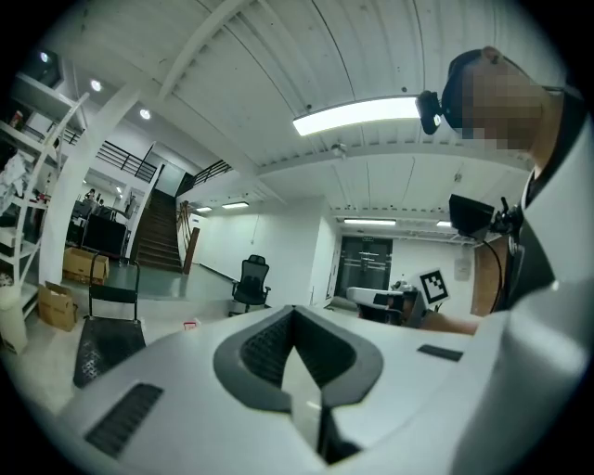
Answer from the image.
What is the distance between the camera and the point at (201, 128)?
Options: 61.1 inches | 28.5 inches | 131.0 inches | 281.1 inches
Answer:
61.1 inches
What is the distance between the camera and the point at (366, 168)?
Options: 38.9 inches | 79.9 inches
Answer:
79.9 inches
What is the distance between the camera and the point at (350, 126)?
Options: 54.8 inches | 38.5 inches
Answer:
54.8 inches
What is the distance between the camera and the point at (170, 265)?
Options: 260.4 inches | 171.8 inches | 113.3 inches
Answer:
113.3 inches
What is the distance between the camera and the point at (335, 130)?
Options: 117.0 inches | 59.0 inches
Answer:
59.0 inches
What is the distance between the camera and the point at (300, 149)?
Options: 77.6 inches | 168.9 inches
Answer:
77.6 inches
